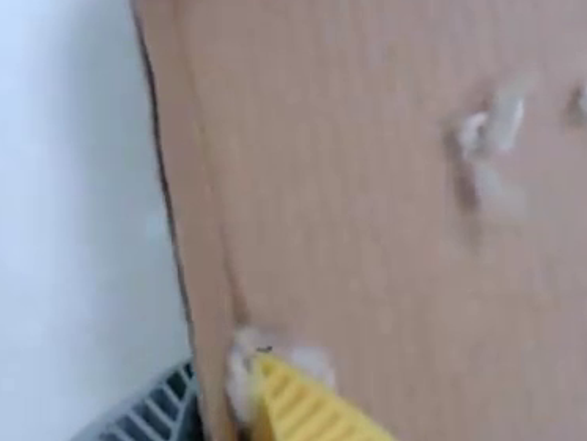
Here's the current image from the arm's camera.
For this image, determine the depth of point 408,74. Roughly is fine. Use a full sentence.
The image puts point 408,74 at a depth of 15cm.
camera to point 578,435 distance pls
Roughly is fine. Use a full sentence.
Seen from the camera, point 578,435 lies at a depth of 14cm.
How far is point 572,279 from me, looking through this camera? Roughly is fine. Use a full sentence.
The camera's distance to point 572,279 comes out to 14cm.
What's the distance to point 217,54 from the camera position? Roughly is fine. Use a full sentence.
The z-distance from the camera to point 217,54 is 15cm.
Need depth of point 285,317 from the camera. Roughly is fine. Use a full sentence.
Point 285,317 sits 14cm from the camera.
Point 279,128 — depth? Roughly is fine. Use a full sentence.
The z-distance from the camera to point 279,128 is 15cm.
